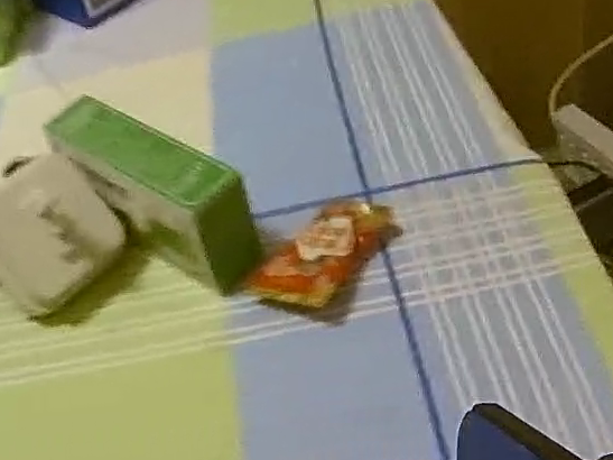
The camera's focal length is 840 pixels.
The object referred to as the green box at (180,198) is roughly 0.127 m long.
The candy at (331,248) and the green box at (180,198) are 0.071 m apart.
